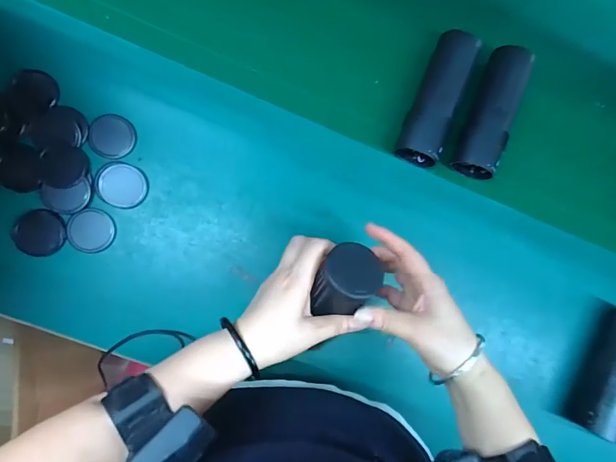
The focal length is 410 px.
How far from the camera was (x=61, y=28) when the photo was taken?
47.0cm

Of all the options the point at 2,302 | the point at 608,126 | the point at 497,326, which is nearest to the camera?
the point at 2,302

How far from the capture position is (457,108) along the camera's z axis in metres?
0.544

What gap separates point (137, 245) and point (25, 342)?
51.3 centimetres

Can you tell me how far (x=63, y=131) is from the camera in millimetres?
470

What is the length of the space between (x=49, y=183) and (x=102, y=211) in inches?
2.52

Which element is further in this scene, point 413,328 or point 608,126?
point 608,126

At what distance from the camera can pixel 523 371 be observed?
556mm

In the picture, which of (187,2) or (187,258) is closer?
(187,258)

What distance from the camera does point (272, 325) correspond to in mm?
345

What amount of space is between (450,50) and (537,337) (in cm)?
39.5

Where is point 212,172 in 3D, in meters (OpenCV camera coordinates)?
(-0.117, -0.072, 0.499)

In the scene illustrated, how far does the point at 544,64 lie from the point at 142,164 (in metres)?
0.591

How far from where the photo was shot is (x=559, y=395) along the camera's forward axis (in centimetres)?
55.3

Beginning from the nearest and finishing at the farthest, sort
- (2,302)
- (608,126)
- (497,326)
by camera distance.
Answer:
(2,302)
(497,326)
(608,126)

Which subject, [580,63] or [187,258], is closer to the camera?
[187,258]

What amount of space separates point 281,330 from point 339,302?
0.060m

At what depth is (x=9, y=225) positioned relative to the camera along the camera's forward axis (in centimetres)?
46.6

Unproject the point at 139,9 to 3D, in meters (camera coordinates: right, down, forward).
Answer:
(-0.363, -0.478, 0.881)

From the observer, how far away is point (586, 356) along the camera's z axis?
54.4 cm

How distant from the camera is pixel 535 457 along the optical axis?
1.015 ft

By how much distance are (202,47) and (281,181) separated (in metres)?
0.609

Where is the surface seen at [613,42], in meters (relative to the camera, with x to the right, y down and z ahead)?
(0.449, -0.277, 0.590)
